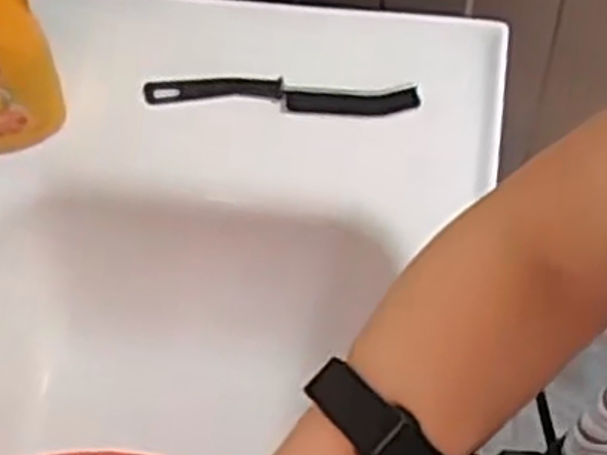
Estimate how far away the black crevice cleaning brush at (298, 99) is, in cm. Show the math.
Opposite edges: (143, 89), (419, 103)
Physical span across the view ≈ 21.4 cm
Span in the image = √((419 - 143)² + (103 - 89)²) = 276 px
Focal length ≈ 1020 px
Distance = focal length · physical span / span in the image = 1020 · 21.4 / 276 = 79.1 cm
